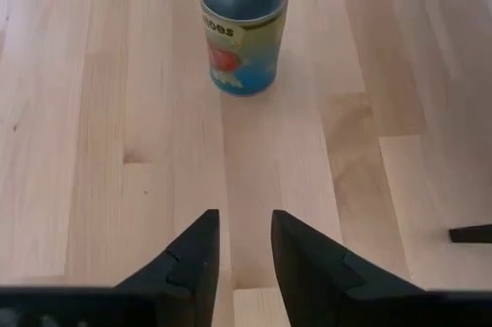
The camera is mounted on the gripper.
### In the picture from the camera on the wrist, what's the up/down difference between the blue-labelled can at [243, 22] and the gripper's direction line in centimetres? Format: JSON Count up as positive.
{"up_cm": 7.7}

